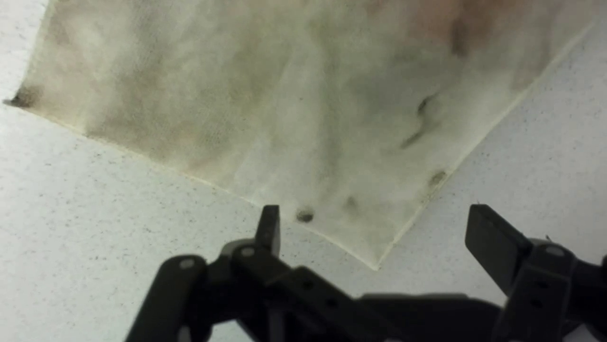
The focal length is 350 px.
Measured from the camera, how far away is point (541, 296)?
0.286ft

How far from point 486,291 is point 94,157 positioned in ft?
1.274

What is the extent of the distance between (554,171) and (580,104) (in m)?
0.060

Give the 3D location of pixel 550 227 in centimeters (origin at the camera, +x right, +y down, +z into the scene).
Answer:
(23.8, 5.4, 33.7)

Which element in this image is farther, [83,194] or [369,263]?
[369,263]

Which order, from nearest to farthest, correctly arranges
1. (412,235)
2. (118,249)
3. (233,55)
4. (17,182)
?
(233,55), (17,182), (118,249), (412,235)

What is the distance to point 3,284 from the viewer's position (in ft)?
0.907

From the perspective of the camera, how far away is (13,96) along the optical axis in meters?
0.211

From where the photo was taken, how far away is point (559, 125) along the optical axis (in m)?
0.280

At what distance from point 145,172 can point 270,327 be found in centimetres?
18.5

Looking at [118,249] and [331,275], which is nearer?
[118,249]

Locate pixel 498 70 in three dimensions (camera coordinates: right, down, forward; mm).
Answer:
(137, -72, 247)

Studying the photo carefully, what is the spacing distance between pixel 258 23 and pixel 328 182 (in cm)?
12.5

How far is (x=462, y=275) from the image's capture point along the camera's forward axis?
13.90 inches

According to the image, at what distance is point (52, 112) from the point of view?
218mm

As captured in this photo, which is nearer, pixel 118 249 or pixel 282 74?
pixel 282 74

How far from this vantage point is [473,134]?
0.271 meters

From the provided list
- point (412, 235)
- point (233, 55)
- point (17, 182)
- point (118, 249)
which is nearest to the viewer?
point (233, 55)

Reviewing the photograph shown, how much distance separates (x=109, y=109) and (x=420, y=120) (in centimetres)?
21.3

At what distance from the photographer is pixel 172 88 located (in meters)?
0.219

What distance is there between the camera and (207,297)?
11.0cm

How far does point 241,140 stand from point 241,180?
32 mm

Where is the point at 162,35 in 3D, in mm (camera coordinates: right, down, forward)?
(-84, -80, 204)
